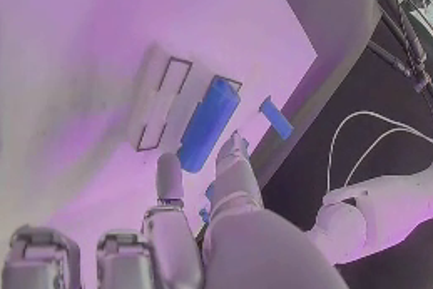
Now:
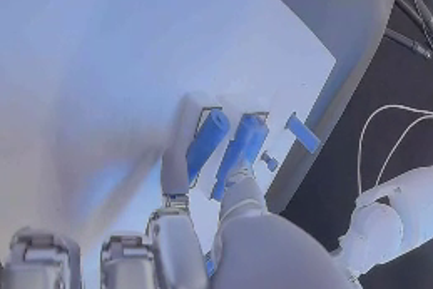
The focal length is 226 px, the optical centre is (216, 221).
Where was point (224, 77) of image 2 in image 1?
[199, 36]
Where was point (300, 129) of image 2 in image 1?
[275, 115]
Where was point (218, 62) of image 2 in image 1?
[194, 18]
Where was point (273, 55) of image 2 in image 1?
[253, 28]
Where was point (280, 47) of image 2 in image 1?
[260, 21]
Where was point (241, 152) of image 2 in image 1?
[210, 118]
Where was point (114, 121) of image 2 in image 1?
[77, 54]
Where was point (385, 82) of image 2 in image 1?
[364, 89]
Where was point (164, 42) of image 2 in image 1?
out of view
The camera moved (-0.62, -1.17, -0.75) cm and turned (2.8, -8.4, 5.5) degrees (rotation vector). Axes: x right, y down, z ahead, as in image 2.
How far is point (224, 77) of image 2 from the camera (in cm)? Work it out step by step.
In image 1: (199, 36)
Lens distortion: too large to triangulate
Depth by eye ≈ 14.0 cm
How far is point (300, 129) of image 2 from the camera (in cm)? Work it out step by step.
In image 1: (275, 115)
Lens distortion: too large to triangulate
Depth by eye ≈ 24.9 cm
